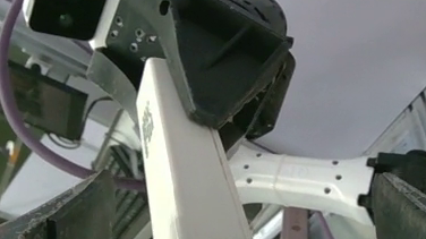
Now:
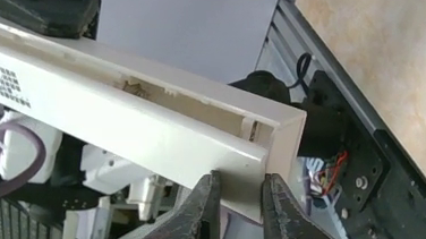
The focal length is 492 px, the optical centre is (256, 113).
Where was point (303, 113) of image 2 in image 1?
moved
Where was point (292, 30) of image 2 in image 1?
out of view
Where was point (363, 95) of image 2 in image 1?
out of view
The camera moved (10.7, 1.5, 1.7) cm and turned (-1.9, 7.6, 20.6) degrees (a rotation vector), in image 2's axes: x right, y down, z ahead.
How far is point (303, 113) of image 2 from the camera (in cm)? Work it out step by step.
In image 1: it moved, so can't triangulate
Depth ≈ 15.6 cm
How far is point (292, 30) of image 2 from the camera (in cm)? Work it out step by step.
In image 1: out of view, so can't triangulate
Depth ≈ 75.2 cm
